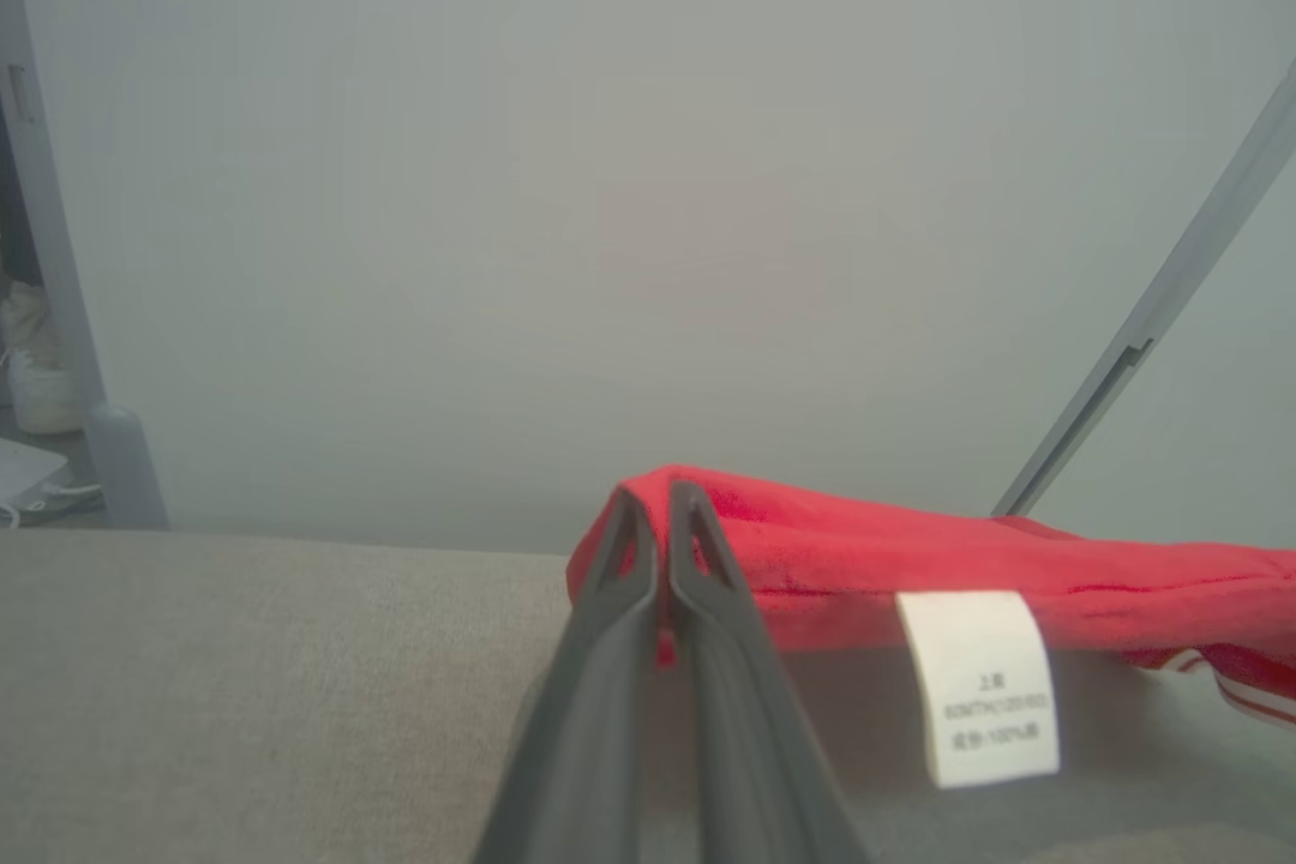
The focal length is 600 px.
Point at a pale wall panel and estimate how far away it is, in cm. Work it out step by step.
Position in the image: (625, 239)
Endpoints: (79, 276), (1150, 276)
Apparent size = 1150 - 79 = 1071 px
Actual size ~ 92.2 cm
Distance from the camera = focal length * actual size / apparent size = 600 * 92.2 / 1071 = 51.7 cm
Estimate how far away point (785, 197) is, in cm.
47.7
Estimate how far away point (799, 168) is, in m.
0.47
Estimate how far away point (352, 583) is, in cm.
27.7
